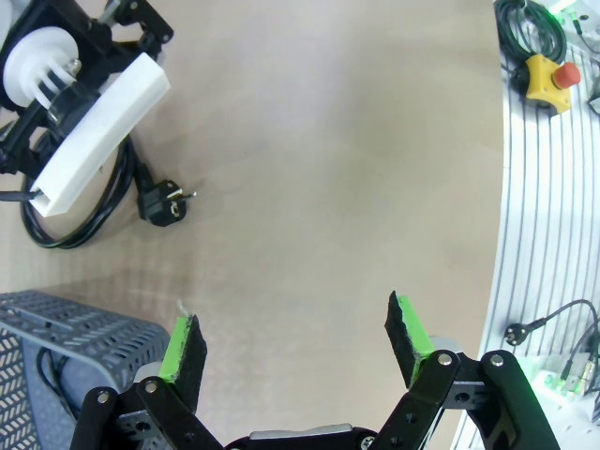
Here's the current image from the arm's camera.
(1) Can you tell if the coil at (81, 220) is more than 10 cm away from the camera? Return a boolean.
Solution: True
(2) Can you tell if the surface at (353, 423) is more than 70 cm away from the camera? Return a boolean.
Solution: False
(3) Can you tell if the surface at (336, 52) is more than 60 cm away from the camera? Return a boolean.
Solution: False
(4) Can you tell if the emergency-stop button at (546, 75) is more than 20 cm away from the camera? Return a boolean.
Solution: True
